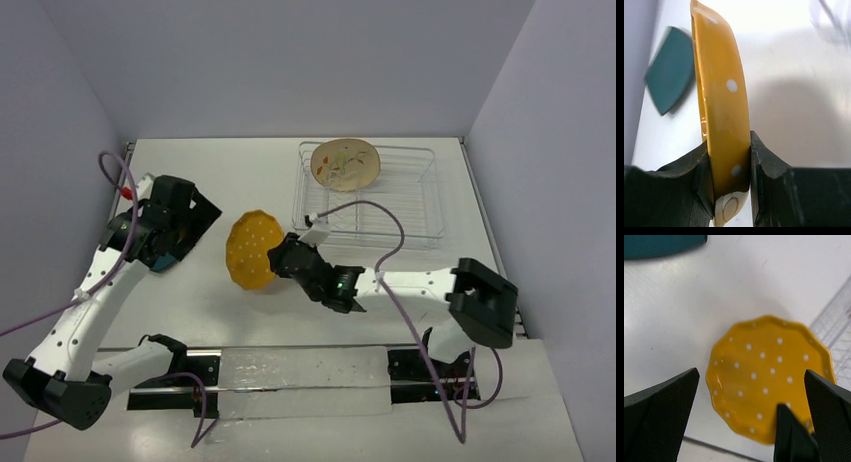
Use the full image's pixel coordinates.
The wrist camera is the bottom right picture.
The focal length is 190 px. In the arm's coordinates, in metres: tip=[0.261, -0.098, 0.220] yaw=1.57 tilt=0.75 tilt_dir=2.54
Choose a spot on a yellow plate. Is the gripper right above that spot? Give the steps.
Yellow plate: at (768, 377)
Going straight down, the gripper lands at: (699, 328)
Gap right in the image ≈ 0.076 m
Gap up in the image ≈ -0.061 m
Image right, in the arm's axes = (cos(yaw), sin(yaw)) = (cos(1.57), sin(1.57)) = (0.001, 1.000)
Image up, in the arm's axes = (-sin(yaw), cos(yaw)) = (-1.000, 0.001)
Move = gap right × image right + gap up × image up = 0.076 × (0.001, 1.000) + (-0.061) × (-1.000, 0.001) = (0.061, 0.076) m
Goal = tip + move = (0.261, -0.098) + (0.061, 0.076) = (0.322, -0.022) m
Distance to move = √(0.061² + 0.076²) = 0.097 m
Lined up (within 0.02 m)? 0.097 ≥ 0.02, so no
